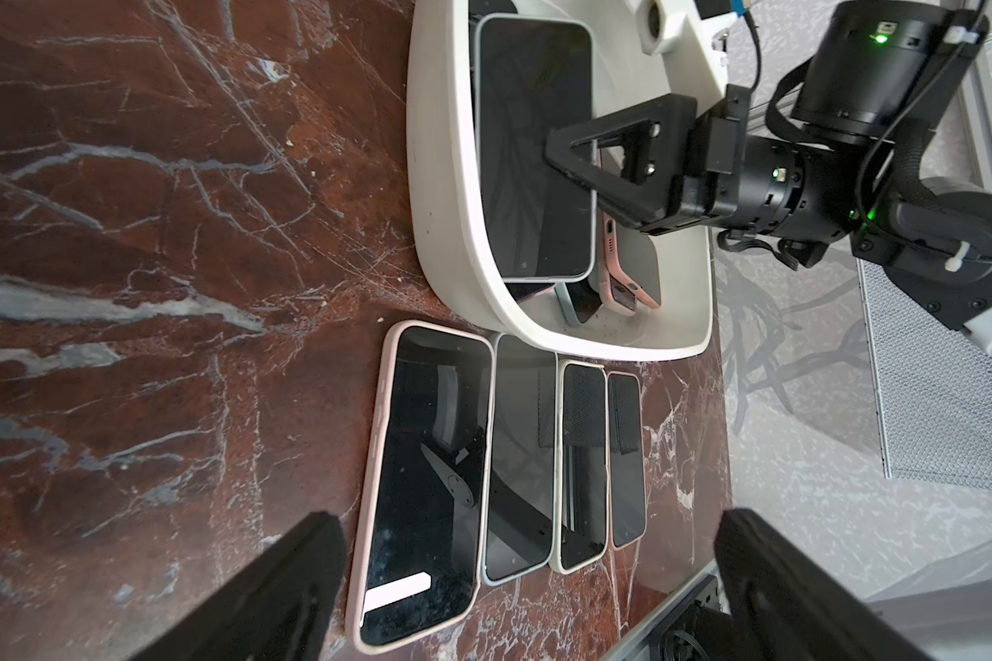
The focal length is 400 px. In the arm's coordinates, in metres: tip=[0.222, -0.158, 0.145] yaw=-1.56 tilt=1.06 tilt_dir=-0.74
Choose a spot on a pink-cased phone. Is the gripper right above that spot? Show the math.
Pink-cased phone: pixel (357, 589)
Where the gripper would land: (299, 471)
Offset right in the image ≈ 0.029 m
Offset up in the image ≈ -0.052 m
Image right, in the arm's axes = (cos(yaw), sin(yaw)) = (cos(-1.56), sin(-1.56)) = (0.011, -1.000)
Image up, in the arm's axes = (-sin(yaw), cos(yaw)) = (1.000, 0.011)
Move = offset right × image right + offset up × image up = 0.029 × (0.011, -1.000) + (-0.052) × (1.000, 0.011) = (-0.052, -0.030) m
Target = tip + move = (0.222, -0.158) + (-0.052, -0.030) = (0.170, -0.188) m
Length of the move = √((-0.052)² + (-0.030)²) = 0.060 m
Lined up (within 0.02 m)? 0.060 ≥ 0.02, so no
